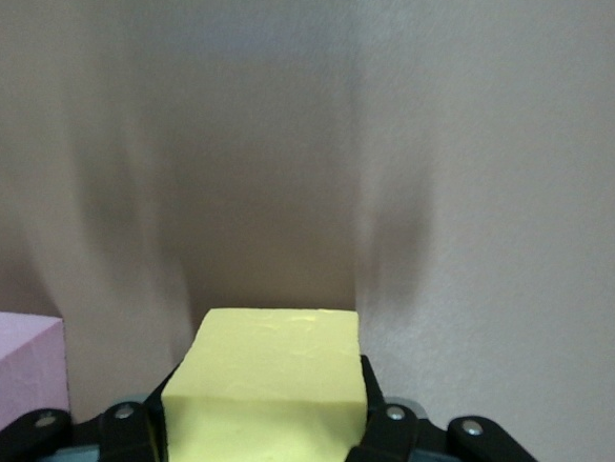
Tell me the distance from the viewpoint to the point at column 416, row 375. In inches, please. A rough figure will do. Say it as you would aloud. Seven inches
If I'm looking through this camera, how far away is the yellow block at column 267, row 397 (inches)? A rough figure will do. Say it as you would aloud. Five inches
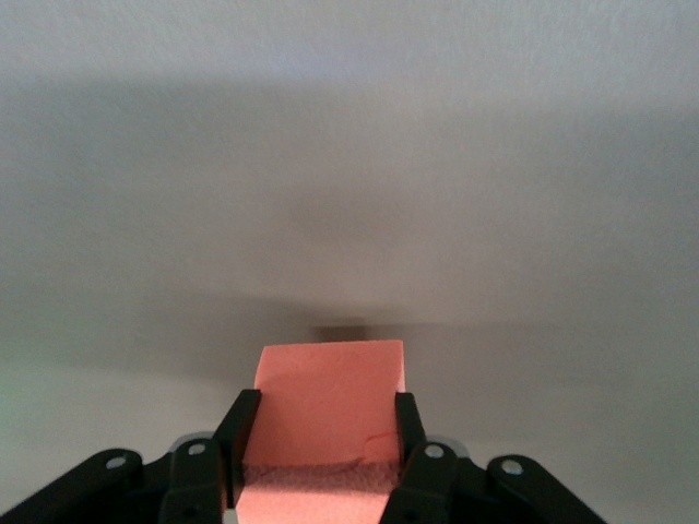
Tell me the distance from the viewpoint to the point at column 222, row 392. In inches, please. A rough figure will do. Say it as you would aloud. Nine inches
If I'm looking through this camera, how far away is the orange cube at column 328, row 402 (inches)? A rough figure will do. Say it as you would aloud. Six inches
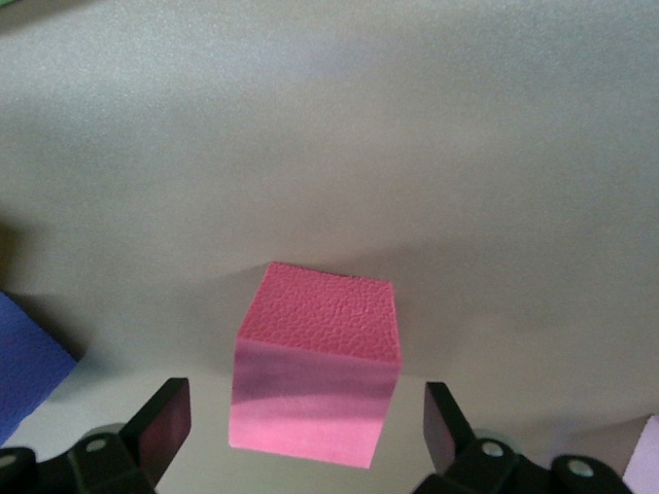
Tell me the distance from the viewpoint to the point at column 274, row 288. In inches, please. A rough figure will do. Say it as you would aloud. Seven inches
If I'm looking through this camera, how far away is the pink block at column 317, row 366 (inches)? A rough figure will do. Say it as you would aloud. Six inches
